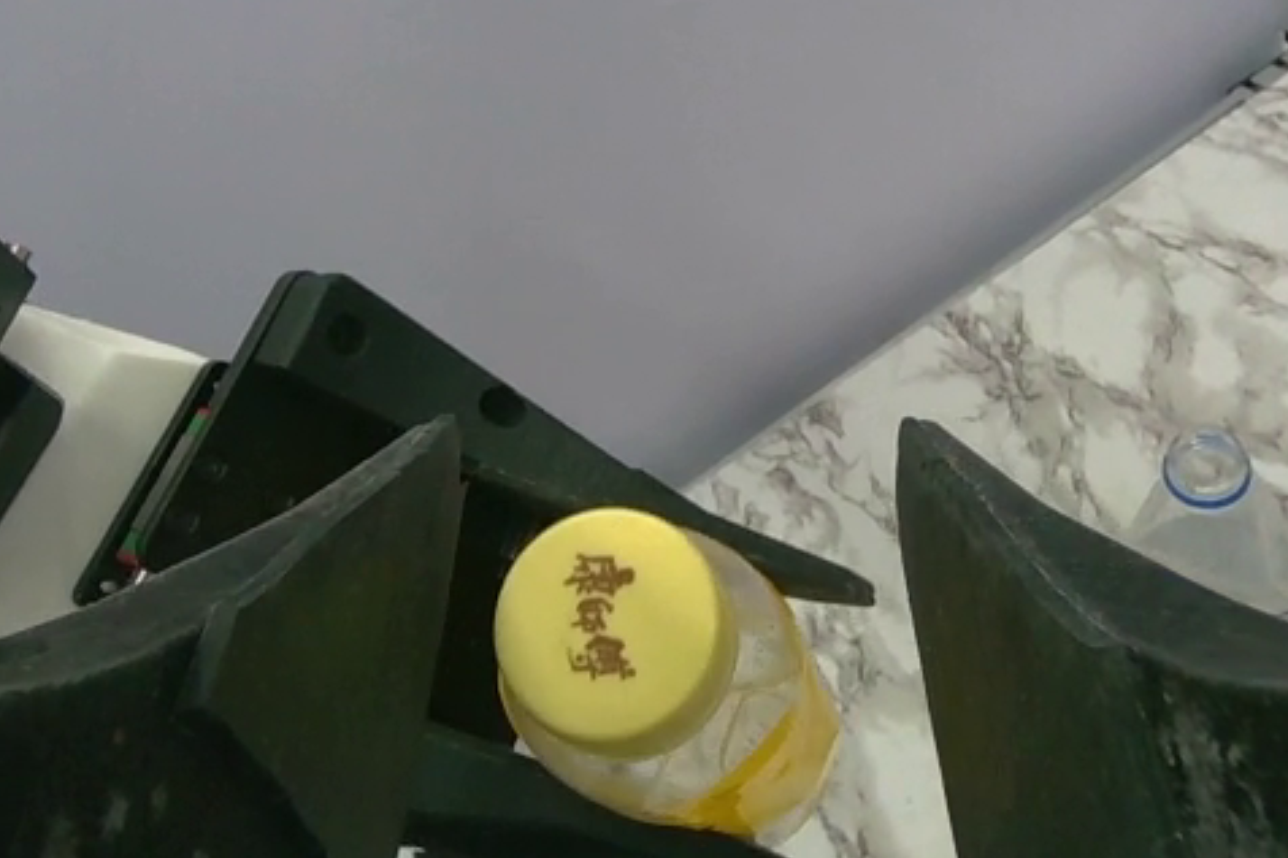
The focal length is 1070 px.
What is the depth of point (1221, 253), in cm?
71.9
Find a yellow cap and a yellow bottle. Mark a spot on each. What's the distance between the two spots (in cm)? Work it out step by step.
Yellow cap: pixel (615, 637), depth ≈ 12.9 cm
Yellow bottle: pixel (658, 672), depth ≈ 12.6 cm
Gap in the image plane ≈ 0.6 cm
Depth gap = 12.9 - 12.6 = 0.3 cm
Total distance = √(gap in the image plane² + depth gap²) = √(0.6² + 0.3²) = 0.7 cm
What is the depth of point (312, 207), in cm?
58.3
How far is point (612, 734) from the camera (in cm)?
12.4
